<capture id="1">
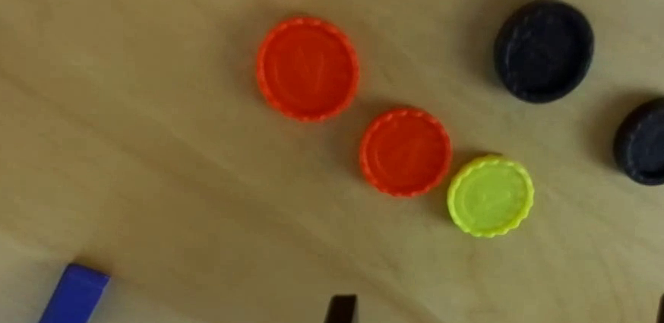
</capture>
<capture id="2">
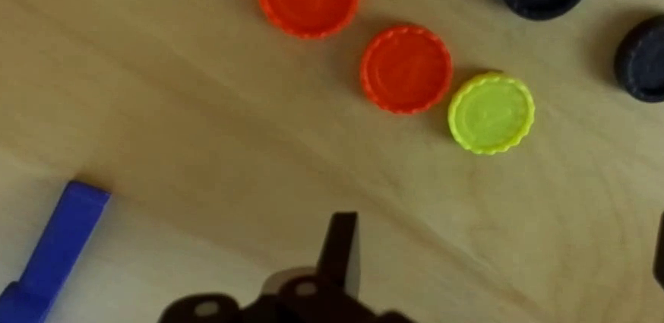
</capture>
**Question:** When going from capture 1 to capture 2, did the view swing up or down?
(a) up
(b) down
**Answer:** (b) down

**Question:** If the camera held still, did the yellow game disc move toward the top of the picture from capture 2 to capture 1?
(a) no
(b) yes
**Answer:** (a) no

